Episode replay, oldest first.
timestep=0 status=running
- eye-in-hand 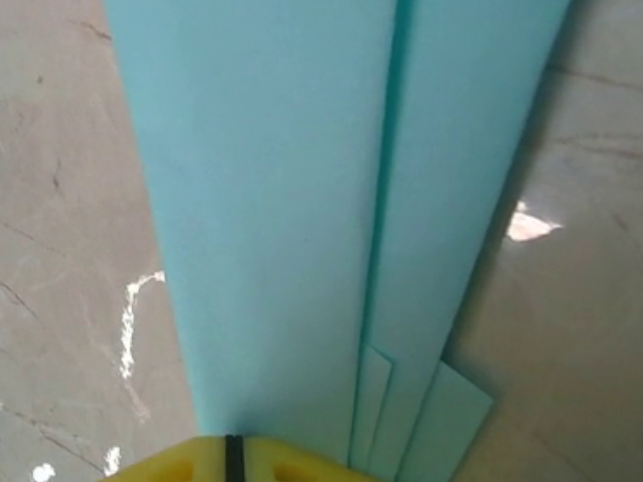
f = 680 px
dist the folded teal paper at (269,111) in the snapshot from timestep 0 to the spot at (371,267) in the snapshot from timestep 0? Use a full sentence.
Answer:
distance from the folded teal paper at (269,111) in the snapshot from timestep 0 to the spot at (371,267) in the snapshot from timestep 0 is roughly 1.9 cm
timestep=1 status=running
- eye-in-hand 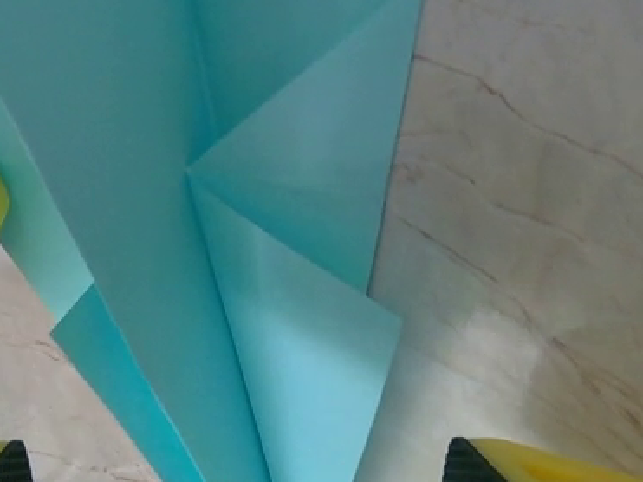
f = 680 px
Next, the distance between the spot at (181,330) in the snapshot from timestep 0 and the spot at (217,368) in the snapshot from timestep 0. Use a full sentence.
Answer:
The real-world distance between the spot at (181,330) in the snapshot from timestep 0 and the spot at (217,368) in the snapshot from timestep 0 is approximately 0.8 cm.
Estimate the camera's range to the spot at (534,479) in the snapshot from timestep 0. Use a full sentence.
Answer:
Along the camera's viewing axis, the spot at (534,479) in the snapshot from timestep 0 is 6.8 cm out.
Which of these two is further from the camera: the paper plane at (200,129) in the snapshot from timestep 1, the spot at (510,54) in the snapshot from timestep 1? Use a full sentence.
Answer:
Between the paper plane at (200,129) in the snapshot from timestep 1 and the spot at (510,54) in the snapshot from timestep 1, the object deeper in the scene is the paper plane at (200,129) in the snapshot from timestep 1.
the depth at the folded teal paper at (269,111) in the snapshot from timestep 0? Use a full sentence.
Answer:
In camera coordinates, the folded teal paper at (269,111) in the snapshot from timestep 0 has a depth of 7.1 cm.
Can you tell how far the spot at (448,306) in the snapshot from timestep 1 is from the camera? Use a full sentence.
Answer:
The scene depth at the spot at (448,306) in the snapshot from timestep 1 is 10.7 cm.
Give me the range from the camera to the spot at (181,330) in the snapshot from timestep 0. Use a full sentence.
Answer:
The spot at (181,330) in the snapshot from timestep 0 lies at roughly 9.5 cm from the camera.
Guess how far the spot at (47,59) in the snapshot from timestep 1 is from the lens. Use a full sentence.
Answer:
Judging by eye, the spot at (47,59) in the snapshot from timestep 1 is 10.3 cm from the camera.
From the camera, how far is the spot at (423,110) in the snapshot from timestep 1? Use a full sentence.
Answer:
From where the picture was taken, the spot at (423,110) in the snapshot from timestep 1 is about 10.0 cm away.
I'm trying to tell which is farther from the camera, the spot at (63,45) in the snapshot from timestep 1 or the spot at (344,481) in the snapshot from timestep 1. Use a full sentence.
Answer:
Looking at the spot at (63,45) in the snapshot from timestep 1 and the spot at (344,481) in the snapshot from timestep 1, the one further back is the spot at (344,481) in the snapshot from timestep 1.
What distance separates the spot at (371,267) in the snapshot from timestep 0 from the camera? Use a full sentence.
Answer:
Along the camera's viewing axis, the spot at (371,267) in the snapshot from timestep 0 is 7.0 cm out.
